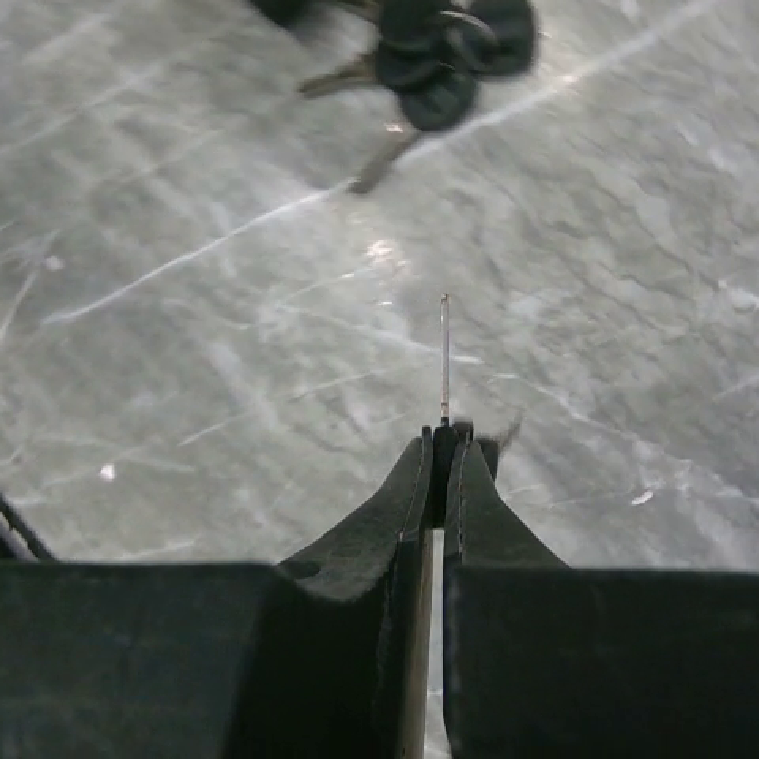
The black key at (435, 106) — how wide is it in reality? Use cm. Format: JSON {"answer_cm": 1.7}
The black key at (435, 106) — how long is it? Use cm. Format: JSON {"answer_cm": 2.8}
